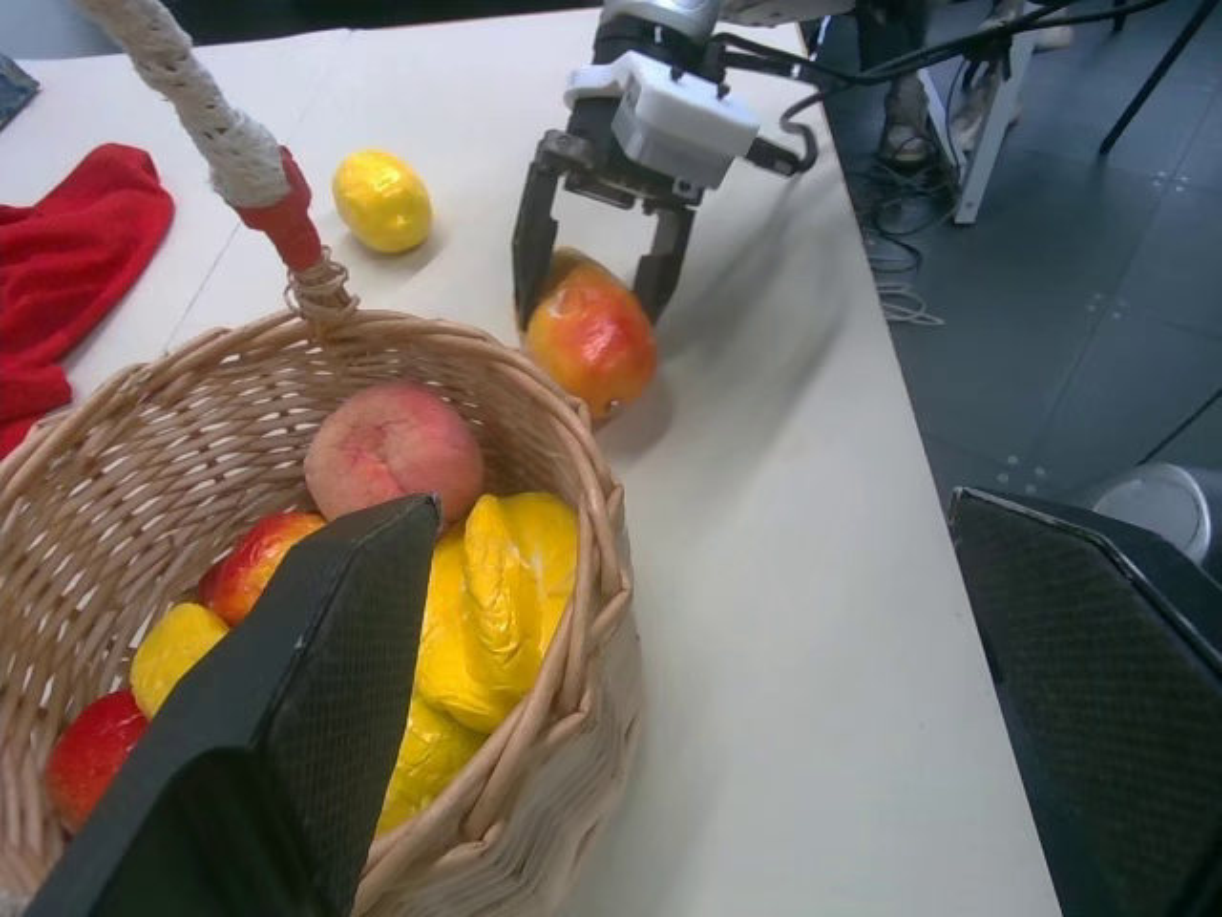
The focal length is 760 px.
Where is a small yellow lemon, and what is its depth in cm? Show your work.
Location: (384, 205)
Opposite edges: (346, 157), (418, 244)
Apparent size = √((418 − 346)² + (244 − 157)²) = 113 px
Physical size ≈ 6.4 cm
Distance = focal length × physical size / apparent size = 760 × 6.4 / 113 = 43.0 cm
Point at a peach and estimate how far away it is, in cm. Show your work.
Location: (392, 444)
Opposite edges: (309, 446), (482, 458)
Apparent size = √((482 − 309)² + (458 − 446)²) = 173 px
Physical size ≈ 6.3 cm
Distance = focal length × physical size / apparent size = 760 × 6.3 / 173 = 27.7 cm
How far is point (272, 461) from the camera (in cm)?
29.1
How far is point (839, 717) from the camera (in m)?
0.269
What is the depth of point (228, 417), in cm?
27.4
